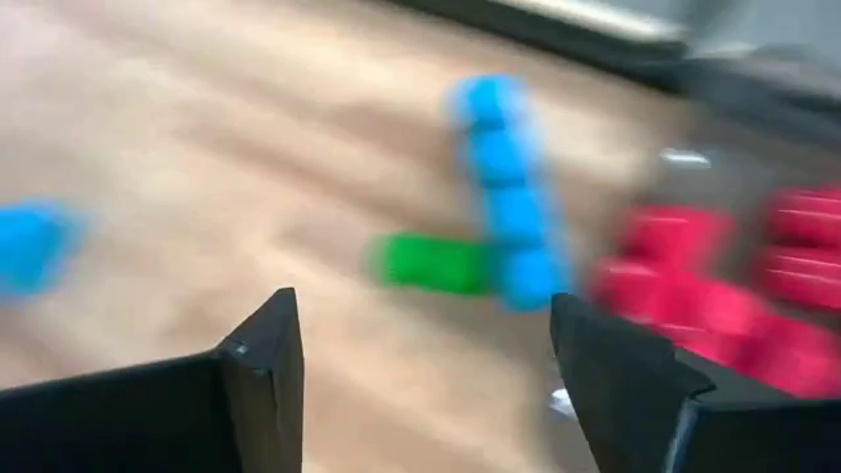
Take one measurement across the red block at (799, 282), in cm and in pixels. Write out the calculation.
True size ≈ 2.6 cm
Opposite edges: (798, 302), (801, 248)
Size in pixels = sqrt((801 - 798)^2 + (302 - 248)^2) = 54 px
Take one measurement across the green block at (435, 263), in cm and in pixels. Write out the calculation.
True size ≈ 3.0 cm
Opposite edges: (432, 289), (439, 237)
Size in pixels = sqrt((439 - 432)^2 + (289 - 237)^2) = 52 px
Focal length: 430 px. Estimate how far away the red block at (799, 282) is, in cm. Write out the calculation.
Depth = focal length * true size / size in pixels = 430 * 2.6 / 54 = 20.7 cm
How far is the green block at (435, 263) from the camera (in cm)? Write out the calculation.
Depth = focal length * true size / size in pixels = 430 * 3.0 / 52 = 24.8 cm
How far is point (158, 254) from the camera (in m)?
0.313
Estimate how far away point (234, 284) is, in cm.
29.7
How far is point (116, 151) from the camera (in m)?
0.335
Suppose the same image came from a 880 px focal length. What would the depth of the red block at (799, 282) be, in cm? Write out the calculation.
Depth = focal length * true size / size in pixels = 880 * 2.6 / 54 = 42.4 cm
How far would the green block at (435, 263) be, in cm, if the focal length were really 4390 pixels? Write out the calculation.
Depth = focal length * true size / size in pixels = 4390 * 3.0 / 52 = 253.3 cm
